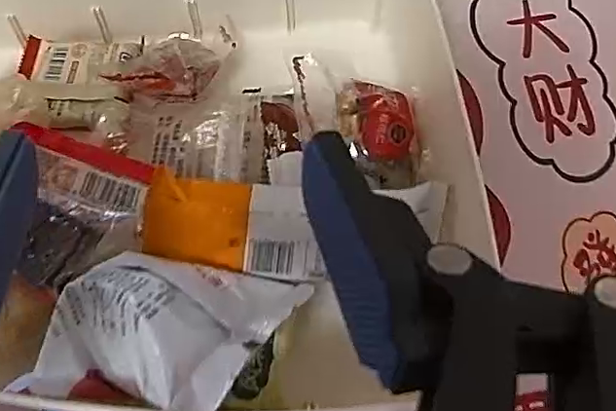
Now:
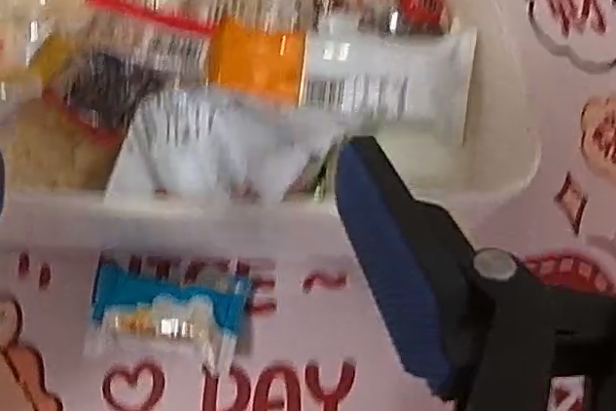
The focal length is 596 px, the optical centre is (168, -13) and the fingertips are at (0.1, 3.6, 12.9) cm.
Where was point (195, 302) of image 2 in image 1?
out of view
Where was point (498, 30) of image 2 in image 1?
[471, 168]
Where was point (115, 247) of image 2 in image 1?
[55, 407]
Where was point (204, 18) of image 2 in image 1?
[142, 155]
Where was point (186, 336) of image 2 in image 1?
out of view
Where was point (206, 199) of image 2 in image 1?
[143, 387]
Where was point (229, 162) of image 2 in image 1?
[160, 363]
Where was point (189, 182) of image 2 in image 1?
[123, 371]
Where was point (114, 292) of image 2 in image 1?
out of view
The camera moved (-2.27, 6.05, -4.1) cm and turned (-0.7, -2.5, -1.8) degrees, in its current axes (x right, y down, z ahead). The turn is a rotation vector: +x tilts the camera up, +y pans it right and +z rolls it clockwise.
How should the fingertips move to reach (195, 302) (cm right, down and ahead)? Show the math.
Match in image 1: out of view, so can't triangulate
Depth by eye ~ 23.2 cm
Right of the camera ~ 1.2 cm
Down from the camera ~ 13.6 cm
From the fingertips = (right, down, depth) - fingertips = (1.2, 13.6, 23.2) - (0.1, 3.6, 12.9) = (1.1, 10.0, 10.3) cm
If I closed now, would that point be between the fingertips? no
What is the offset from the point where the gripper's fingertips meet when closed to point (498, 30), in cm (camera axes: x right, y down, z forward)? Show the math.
Match in image 1: (471, 168)
Lens distortion: too large to triangulate
Depth by eye ~ 23.2 cm
Right of the camera ~ 14.5 cm
Down from the camera ~ 1.9 cm
From the fingertips = (right, down, depth) - fingertips = (14.5, 1.9, 23.2) - (0.1, 3.6, 12.9) = (14.4, -1.7, 10.3) cm
If I closed now, would that point be between the fingertips? no
